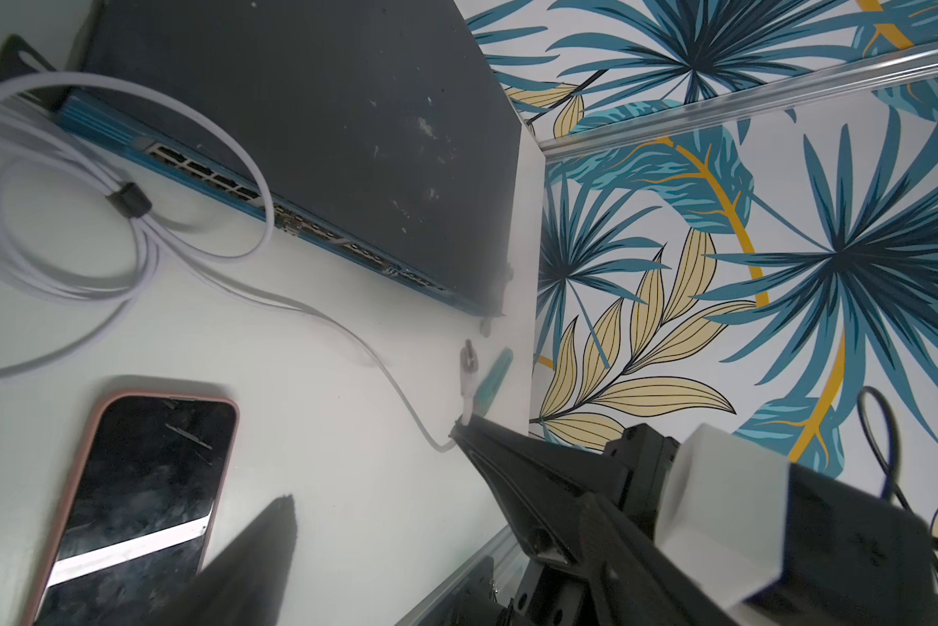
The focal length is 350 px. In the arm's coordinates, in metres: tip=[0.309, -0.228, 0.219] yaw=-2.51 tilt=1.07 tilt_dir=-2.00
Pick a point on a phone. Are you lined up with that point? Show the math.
Phone: pixel (144, 485)
Spot straight below the gripper: (151, 403)
Gap right in the image ≈ -0.004 m
Gap up in the image ≈ -0.043 m
Image right, in the arm's axes = (cos(yaw), sin(yaw)) = (cos(-2.51), sin(-2.51)) = (-0.807, -0.590)
Image up, in the arm's axes = (-sin(yaw), cos(yaw)) = (0.590, -0.807)
Move = gap right * image right + gap up * image up = -0.004 * (-0.807, -0.590) + (-0.043) * (0.590, -0.807) = (-0.022, 0.037) m
Target = tip + move = (0.309, -0.228) + (-0.022, 0.037) = (0.287, -0.191) m
Distance to move = sqrt((-0.022)^2 + 0.037^2) = 0.043 m
Lined up (within 0.02 m)? 0.043 >= 0.02, so no
